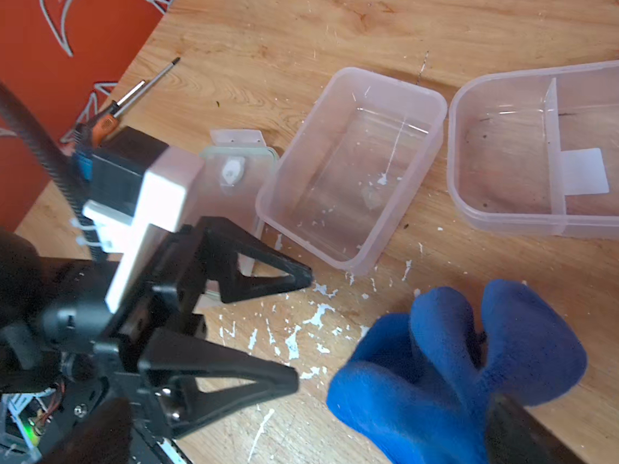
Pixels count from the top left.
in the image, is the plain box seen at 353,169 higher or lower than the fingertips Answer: The plain box seen at 353,169 is higher in the image.
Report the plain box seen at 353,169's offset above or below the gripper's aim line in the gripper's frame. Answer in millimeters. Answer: Move the gripper 74 mm down.
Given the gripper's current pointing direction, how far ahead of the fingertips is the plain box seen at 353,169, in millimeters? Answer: 353 mm forward.
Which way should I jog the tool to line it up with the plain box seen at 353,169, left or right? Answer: Right, as far as I can tell.
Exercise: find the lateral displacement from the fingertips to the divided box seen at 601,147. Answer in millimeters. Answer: About 279 mm to the right.
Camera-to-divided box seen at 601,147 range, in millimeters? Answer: Roughly 352 mm.
